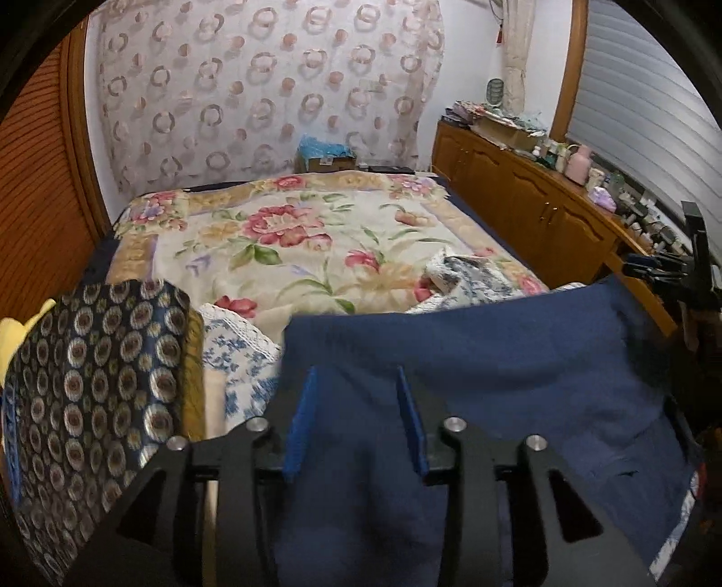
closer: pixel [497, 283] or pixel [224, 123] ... pixel [497, 283]
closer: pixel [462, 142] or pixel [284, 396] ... pixel [284, 396]
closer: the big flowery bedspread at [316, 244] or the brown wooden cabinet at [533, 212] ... the big flowery bedspread
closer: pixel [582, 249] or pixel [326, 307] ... pixel [326, 307]
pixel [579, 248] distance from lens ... 98.3 cm
